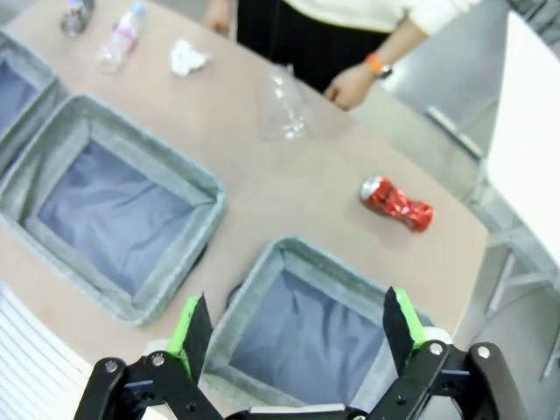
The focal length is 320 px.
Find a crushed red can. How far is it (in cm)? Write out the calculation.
Location: (380, 194)
Edge pixels: (389, 215), (403, 192)
Size in pixels = √((403 - 389)² + (215 - 192)²) = 27 px
True size ≈ 4.3 cm
Depth = focal length × true size / size in pixels = 320 × 4.3 / 27 = 51.0 cm
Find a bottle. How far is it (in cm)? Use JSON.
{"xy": [125, 35], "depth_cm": 46.8}
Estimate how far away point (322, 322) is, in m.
0.457
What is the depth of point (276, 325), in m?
0.441
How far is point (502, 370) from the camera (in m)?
0.075
